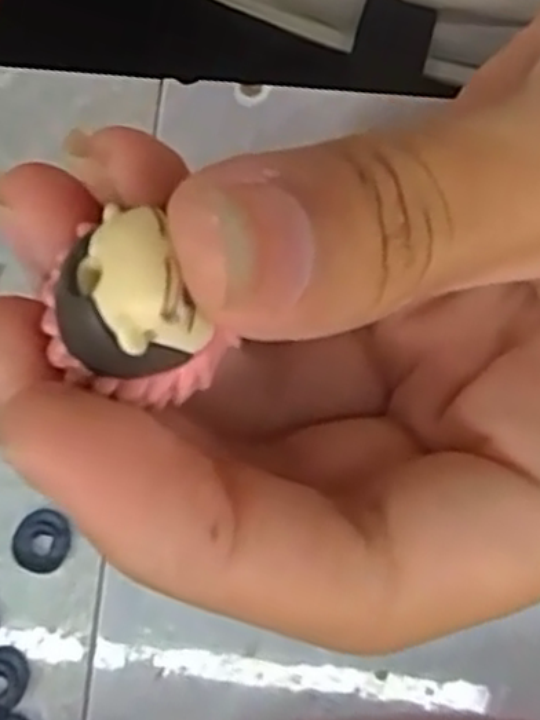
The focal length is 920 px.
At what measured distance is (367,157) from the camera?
0.093 m

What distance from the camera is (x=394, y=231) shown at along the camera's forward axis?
0.092 m

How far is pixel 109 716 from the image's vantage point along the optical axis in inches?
5.82

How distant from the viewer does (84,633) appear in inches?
5.88

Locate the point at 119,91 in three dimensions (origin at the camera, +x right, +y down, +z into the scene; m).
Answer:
(-0.027, -0.048, 0.160)

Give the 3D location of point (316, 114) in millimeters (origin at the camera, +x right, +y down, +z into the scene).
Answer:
(8, -44, 160)

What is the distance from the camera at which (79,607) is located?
15.0 centimetres

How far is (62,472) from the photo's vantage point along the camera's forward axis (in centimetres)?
8.3

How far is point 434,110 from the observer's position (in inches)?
6.12

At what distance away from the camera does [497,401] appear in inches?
4.39

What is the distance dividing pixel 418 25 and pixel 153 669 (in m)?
0.226

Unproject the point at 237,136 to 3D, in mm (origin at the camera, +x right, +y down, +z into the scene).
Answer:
(-6, -40, 160)

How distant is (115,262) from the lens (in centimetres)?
8.4
